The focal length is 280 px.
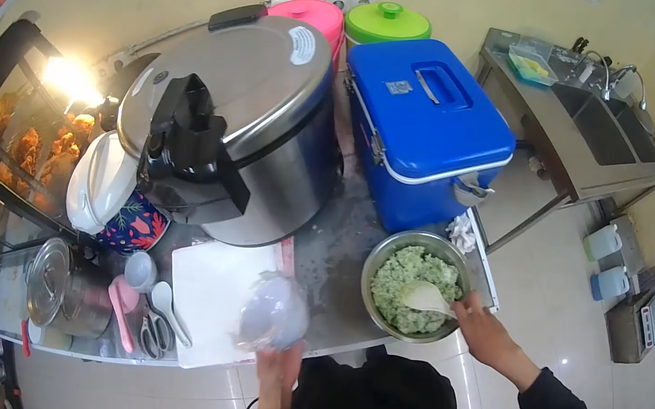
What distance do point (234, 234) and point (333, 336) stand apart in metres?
0.303

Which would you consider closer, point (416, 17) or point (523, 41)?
point (416, 17)

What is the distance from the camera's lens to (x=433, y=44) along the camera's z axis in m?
0.480

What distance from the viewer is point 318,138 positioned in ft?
1.532

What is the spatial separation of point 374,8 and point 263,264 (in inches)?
26.71

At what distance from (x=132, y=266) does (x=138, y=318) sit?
12.5 centimetres

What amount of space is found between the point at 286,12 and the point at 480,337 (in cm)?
78.6

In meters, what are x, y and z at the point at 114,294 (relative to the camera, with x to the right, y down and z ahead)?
(-0.504, 0.194, 0.497)

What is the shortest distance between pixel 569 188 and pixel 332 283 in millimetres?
787

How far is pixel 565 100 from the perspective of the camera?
1.177m

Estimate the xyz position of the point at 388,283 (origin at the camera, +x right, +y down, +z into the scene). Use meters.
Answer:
(0.118, 0.154, 0.530)

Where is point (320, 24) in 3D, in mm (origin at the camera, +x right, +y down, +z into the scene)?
(-25, -443, 596)

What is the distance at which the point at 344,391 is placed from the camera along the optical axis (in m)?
0.939

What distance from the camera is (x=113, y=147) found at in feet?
1.675

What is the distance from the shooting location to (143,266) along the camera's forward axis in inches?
22.08

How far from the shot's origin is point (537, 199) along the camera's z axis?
1487 mm

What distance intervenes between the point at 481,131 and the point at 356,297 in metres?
0.390

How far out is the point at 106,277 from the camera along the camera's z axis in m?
0.570

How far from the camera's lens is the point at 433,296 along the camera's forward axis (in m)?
0.480
